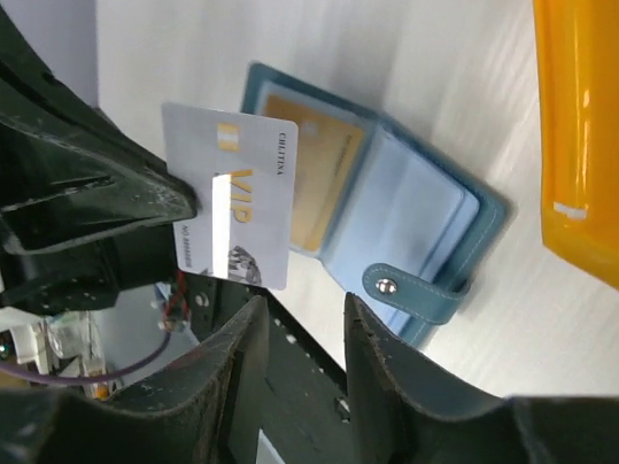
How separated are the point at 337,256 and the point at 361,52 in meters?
0.115

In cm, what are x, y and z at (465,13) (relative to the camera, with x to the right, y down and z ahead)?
(6.7, -9.3, 19.2)

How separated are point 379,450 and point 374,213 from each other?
0.584 feet

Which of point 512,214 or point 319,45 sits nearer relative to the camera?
point 512,214

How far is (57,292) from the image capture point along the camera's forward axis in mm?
373

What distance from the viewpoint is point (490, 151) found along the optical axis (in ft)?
0.634

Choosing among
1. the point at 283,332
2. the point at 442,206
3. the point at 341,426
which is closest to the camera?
the point at 442,206

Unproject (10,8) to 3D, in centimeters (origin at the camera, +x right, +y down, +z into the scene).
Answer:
(-35.5, -26.6, 54.4)

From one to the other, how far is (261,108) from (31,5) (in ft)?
1.607

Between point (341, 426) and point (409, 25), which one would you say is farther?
point (341, 426)

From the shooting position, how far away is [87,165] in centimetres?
18.6

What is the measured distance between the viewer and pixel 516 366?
0.657 ft

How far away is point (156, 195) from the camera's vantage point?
0.190 meters

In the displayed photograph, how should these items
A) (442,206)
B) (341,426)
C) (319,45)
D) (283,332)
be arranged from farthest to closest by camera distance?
(283,332) > (341,426) > (319,45) > (442,206)

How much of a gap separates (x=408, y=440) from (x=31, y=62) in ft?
0.688

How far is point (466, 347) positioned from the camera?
0.720ft

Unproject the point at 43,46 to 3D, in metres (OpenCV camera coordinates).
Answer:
(-0.340, -0.237, 0.581)

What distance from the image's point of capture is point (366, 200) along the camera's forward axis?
0.246m

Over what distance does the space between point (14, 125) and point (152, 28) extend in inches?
12.27

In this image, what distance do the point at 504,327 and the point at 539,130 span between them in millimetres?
88

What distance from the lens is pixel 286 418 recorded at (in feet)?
1.174

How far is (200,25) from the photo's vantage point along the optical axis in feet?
1.199

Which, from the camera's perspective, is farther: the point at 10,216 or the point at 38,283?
the point at 38,283
